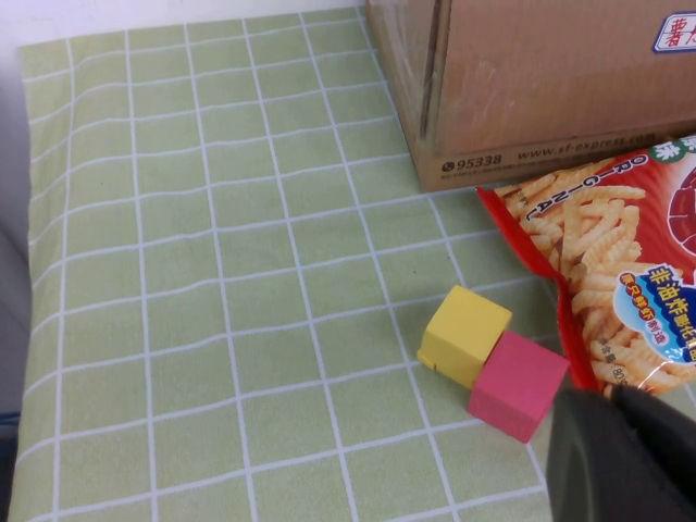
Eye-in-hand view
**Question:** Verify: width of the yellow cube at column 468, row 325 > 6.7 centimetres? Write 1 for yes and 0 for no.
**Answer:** 0

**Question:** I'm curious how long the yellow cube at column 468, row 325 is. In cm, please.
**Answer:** Around 4.8 centimetres, longest side.

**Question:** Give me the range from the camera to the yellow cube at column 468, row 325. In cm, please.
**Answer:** That's 34.5 centimetres.

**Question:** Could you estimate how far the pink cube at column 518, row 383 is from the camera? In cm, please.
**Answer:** About 32.5 centimetres from the camera.

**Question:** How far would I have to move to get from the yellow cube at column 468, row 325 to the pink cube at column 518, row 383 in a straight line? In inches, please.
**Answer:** About 1.5 inches.

